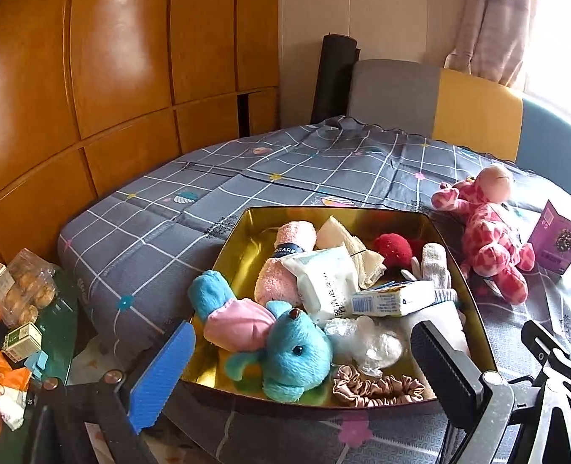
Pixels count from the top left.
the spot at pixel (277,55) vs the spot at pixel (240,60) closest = the spot at pixel (240,60)
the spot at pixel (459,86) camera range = 74 centimetres
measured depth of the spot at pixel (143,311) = 29 centimetres
